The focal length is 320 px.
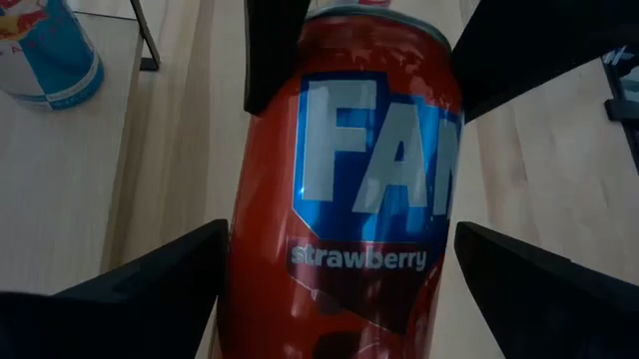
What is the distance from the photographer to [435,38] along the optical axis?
0.287ft

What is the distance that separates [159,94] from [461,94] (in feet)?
0.790

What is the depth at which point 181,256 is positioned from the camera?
0.074 m

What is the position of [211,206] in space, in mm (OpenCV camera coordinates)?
(-82, 18, 239)

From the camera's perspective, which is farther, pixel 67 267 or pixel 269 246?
pixel 67 267

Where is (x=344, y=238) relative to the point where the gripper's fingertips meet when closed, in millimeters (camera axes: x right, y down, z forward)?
(-5, -7, -39)

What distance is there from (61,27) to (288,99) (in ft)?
0.512

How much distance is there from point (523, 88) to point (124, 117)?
8.32 inches

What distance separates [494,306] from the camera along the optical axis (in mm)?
89

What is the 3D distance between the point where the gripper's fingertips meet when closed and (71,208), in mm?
162

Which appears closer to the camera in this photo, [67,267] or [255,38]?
[255,38]

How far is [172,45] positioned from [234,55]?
5.1 cm

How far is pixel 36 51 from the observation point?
0.152 metres

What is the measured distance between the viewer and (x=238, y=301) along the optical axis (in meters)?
0.080

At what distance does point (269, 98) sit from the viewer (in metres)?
0.081

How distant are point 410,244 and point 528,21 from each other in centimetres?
6.1

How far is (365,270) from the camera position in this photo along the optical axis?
0.071 meters

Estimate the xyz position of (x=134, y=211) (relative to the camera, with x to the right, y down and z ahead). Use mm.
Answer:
(-131, 20, 225)

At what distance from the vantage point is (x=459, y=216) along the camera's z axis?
0.936 feet

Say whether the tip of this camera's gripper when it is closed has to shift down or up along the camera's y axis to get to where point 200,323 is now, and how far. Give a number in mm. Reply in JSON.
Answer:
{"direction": "down", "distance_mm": 18}

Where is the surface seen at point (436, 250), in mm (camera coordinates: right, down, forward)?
(29, 17, 80)

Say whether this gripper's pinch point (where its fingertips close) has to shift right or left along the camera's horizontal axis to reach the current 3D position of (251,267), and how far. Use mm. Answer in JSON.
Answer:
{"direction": "left", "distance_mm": 27}

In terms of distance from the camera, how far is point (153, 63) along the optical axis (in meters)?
0.260

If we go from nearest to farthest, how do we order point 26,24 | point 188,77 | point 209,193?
1. point 26,24
2. point 209,193
3. point 188,77

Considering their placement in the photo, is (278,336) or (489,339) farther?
(489,339)

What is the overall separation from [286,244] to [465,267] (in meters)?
0.063

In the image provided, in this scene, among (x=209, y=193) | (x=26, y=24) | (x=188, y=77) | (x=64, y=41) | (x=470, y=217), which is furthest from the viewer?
(x=470, y=217)
